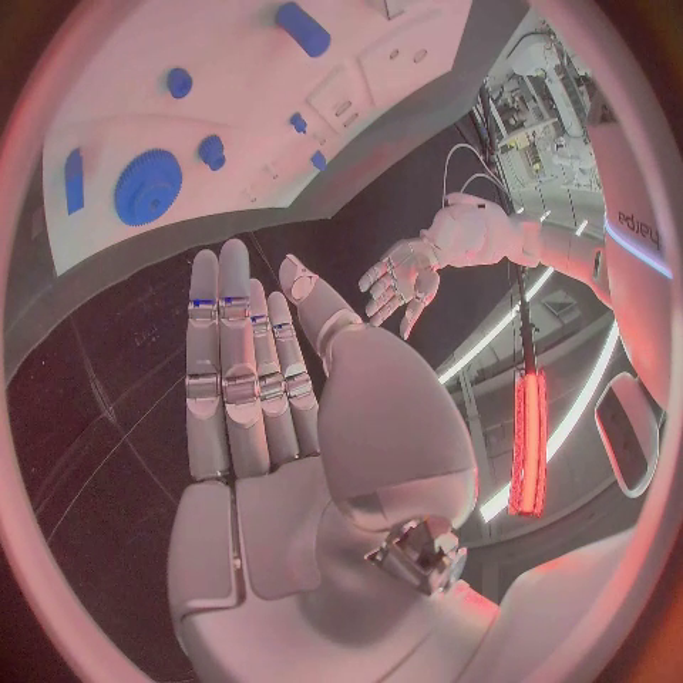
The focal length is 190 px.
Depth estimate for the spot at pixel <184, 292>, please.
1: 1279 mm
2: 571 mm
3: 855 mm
2

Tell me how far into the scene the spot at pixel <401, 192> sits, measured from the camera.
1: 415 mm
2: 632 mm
2

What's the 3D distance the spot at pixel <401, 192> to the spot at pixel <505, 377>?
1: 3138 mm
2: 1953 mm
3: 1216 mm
1

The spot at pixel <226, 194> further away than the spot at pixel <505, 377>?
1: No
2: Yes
1

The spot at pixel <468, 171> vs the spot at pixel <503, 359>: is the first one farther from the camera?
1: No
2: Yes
1

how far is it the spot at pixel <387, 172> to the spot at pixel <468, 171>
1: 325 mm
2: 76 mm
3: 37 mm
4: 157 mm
1

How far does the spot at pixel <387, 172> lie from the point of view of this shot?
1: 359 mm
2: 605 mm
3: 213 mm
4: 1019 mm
2

